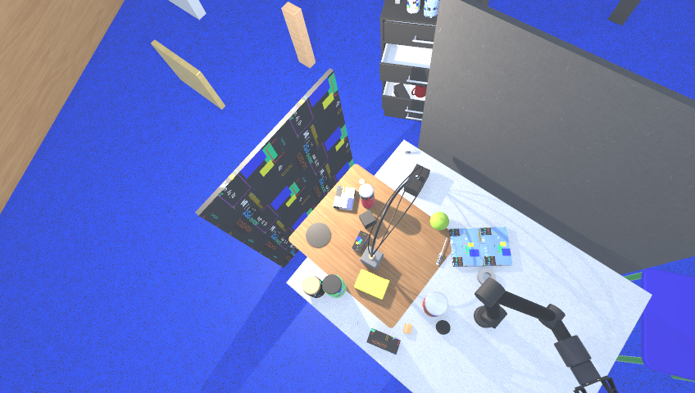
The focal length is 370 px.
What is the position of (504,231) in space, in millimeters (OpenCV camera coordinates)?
(561, 124, 1314)

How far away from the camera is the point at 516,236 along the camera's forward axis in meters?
1.322

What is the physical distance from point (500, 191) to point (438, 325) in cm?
72.4

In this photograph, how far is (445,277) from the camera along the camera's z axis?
129.9 centimetres

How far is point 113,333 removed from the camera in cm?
231.0

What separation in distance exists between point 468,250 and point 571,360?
0.433 meters

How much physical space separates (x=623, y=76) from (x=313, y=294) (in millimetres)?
1039

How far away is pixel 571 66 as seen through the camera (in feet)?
3.010

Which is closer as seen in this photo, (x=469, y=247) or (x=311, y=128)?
(x=469, y=247)

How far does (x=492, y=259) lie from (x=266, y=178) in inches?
36.42

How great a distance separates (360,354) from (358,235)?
107.3 cm

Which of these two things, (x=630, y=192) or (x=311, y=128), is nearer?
(x=630, y=192)

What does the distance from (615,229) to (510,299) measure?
63.2 cm

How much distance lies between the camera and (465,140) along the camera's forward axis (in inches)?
58.91

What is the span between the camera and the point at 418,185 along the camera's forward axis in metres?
1.365

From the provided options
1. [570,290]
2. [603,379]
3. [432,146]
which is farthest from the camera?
[432,146]

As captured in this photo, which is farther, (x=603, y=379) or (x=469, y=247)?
(x=469, y=247)

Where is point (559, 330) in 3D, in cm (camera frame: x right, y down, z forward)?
(64.1, 40.5, 111.2)

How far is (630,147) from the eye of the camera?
99.4 cm

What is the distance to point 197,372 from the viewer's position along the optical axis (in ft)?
7.140

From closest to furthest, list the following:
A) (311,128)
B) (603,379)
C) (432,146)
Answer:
(603,379), (311,128), (432,146)

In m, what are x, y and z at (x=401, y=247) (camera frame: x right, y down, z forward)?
(0.197, 0.188, 1.352)

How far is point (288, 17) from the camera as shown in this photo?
2451 mm
